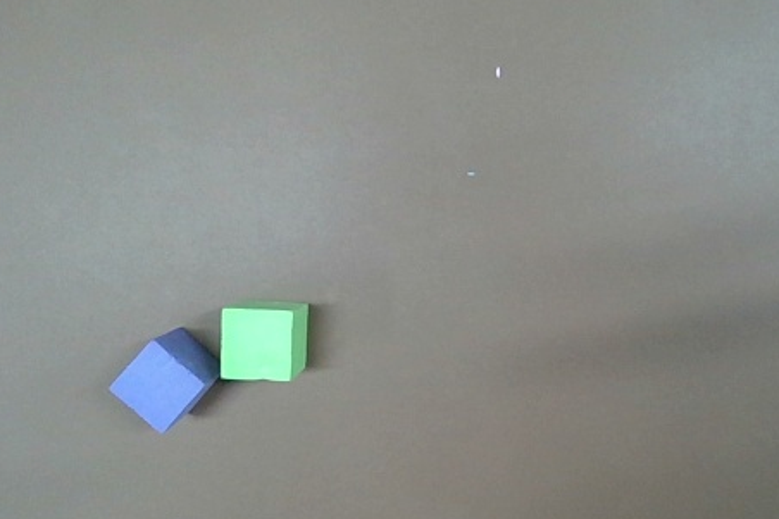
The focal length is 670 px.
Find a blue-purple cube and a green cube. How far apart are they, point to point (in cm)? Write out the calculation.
Blue-purple cube: at (174, 368), depth ≈ 56.3 cm
Green cube: at (262, 347), depth ≈ 56.1 cm
Offset in the image plane ≈ 7.7 cm
Depth offset = 56.3 - 56.1 = 0.2 cm
Straight-line distance = √(offset in the image plane² + depth offset²) = √(7.7² + 0.2²) = 7.7 cm
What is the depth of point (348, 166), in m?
0.599
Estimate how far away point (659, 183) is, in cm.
60.5
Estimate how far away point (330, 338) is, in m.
0.620
